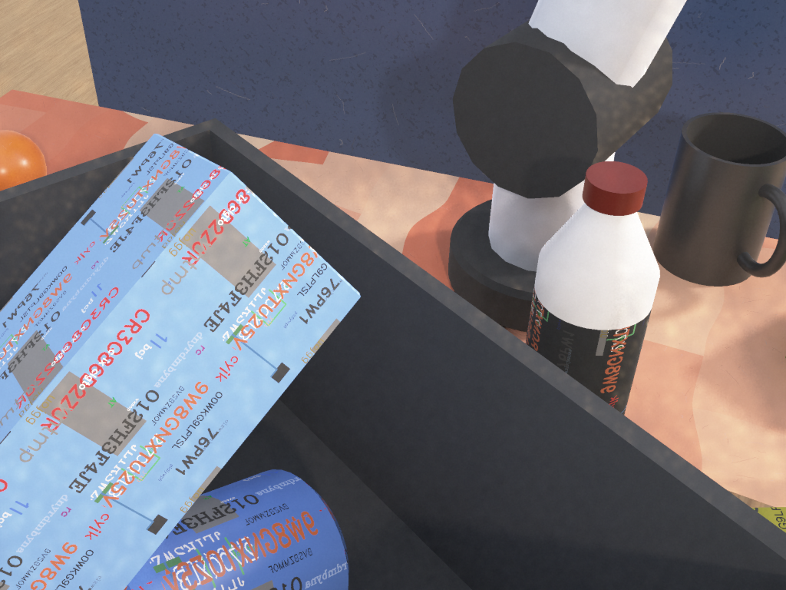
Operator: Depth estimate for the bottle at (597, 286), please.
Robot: I'd estimate 46.6 centimeters.
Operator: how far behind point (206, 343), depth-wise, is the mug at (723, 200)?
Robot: 34.0 centimeters, approximately.
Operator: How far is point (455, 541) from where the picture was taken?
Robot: It's about 46.9 centimeters away.
